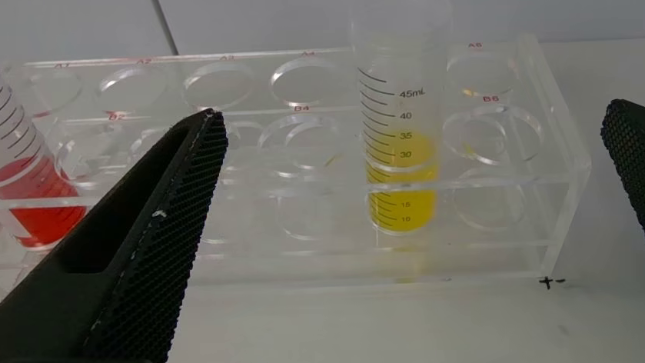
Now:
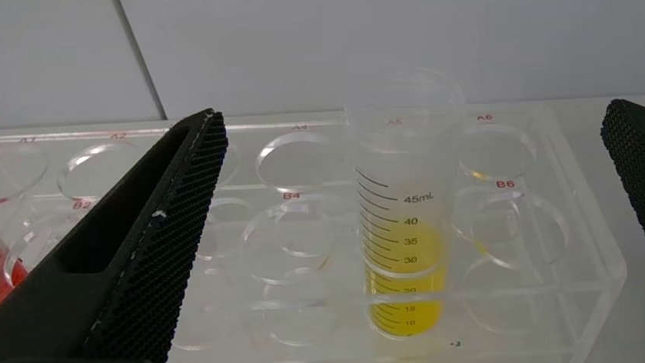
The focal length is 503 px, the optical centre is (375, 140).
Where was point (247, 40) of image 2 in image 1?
out of view
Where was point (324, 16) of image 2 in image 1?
out of view
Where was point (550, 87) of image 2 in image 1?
[541, 23]
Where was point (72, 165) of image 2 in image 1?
[103, 87]
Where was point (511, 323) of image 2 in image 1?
[495, 223]
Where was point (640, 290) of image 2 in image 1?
[611, 199]
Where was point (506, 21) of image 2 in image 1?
out of view
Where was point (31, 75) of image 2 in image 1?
[51, 10]
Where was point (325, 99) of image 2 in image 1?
[328, 34]
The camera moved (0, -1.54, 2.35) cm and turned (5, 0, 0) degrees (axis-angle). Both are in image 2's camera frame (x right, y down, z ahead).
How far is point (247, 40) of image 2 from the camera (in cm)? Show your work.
Same point in image 1: out of view, so can't triangulate
Depth: about 28.6 cm
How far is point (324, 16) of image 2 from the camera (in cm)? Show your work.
Same point in image 1: out of view, so can't triangulate
Depth: about 27.9 cm
